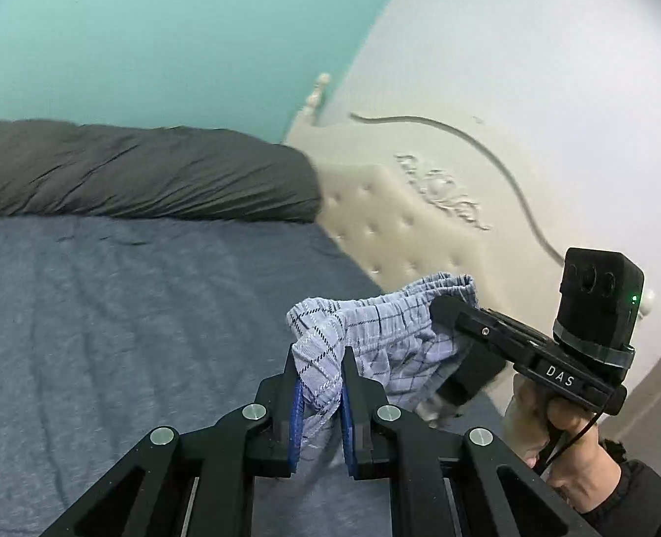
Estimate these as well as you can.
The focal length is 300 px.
The scene depth at the cream tufted headboard located at x=396, y=212 is 91.0 cm.
The scene depth at point x=301, y=141 is 119.3 cm.
The scene depth at the bed sheet located at x=97, y=330 is 41.1 cm.
The scene depth at point x=129, y=248 is 60.7 cm.
The scene depth at point x=358, y=473 is 6.6 cm.
